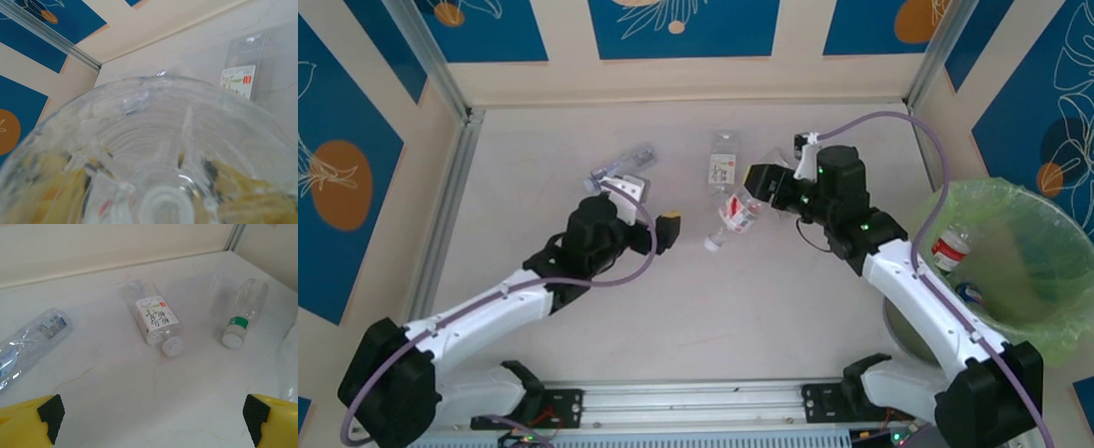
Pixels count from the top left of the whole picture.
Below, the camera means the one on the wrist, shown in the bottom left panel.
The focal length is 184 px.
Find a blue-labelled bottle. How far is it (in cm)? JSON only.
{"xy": [32, 341], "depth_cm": 27.7}
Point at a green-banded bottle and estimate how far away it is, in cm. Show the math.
Location: (238, 315)
Edge pixels: (231, 308), (257, 320)
Size in pixels = sqrt((257 - 231)**2 + (320 - 308)**2) = 29 px
Actual size ~ 5.8 cm
Distance = focal length * actual size / size in pixels = 184 * 5.8 / 29 = 36.8 cm
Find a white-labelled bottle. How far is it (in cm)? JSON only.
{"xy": [158, 319], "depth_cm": 33.9}
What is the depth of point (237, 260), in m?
0.662
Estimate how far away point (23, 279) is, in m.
0.449
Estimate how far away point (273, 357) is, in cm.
37.5
